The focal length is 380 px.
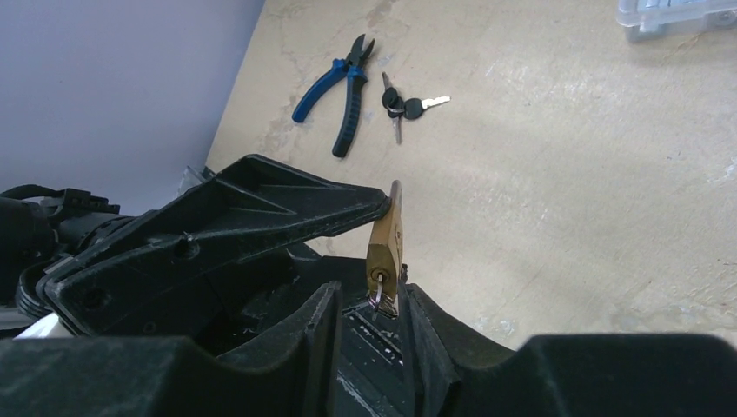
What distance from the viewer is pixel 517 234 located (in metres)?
0.329

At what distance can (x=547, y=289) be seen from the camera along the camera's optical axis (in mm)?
308

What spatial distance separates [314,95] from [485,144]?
0.834 feet

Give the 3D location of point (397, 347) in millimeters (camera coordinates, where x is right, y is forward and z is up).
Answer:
(22, 386, -136)

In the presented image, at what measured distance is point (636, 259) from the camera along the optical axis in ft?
0.898

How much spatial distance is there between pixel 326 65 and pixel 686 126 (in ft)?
1.342

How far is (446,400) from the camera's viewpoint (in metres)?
0.056

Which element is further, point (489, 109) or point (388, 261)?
point (489, 109)

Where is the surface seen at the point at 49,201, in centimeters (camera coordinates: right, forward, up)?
(-21.7, 24.8, 0.8)

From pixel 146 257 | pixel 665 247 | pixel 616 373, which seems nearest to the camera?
pixel 616 373

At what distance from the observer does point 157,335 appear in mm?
166

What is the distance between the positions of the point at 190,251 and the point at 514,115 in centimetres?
30.0

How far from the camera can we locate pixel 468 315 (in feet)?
1.133

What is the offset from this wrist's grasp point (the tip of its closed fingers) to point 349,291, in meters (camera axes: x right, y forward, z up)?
(-0.010, 0.031, -0.011)

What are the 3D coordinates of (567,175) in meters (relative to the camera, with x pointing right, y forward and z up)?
(0.159, 0.311, 0.031)

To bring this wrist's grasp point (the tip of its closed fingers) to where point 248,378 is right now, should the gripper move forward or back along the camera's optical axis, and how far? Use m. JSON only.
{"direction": "back", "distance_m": 0.103}

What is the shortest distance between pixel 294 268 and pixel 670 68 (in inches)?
12.08

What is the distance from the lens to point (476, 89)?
14.70 inches

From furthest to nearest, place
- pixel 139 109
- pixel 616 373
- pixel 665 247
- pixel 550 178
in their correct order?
pixel 139 109, pixel 550 178, pixel 665 247, pixel 616 373

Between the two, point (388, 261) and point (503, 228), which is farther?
point (503, 228)

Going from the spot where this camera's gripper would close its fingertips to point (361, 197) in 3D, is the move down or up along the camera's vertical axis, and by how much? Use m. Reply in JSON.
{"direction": "up", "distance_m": 0.033}

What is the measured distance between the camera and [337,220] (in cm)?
15.5

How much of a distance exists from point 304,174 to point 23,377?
0.152m

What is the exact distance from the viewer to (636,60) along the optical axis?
29.2 cm

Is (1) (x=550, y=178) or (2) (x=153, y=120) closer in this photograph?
(1) (x=550, y=178)

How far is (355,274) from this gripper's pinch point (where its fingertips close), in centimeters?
4.1

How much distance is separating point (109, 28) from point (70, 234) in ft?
1.577
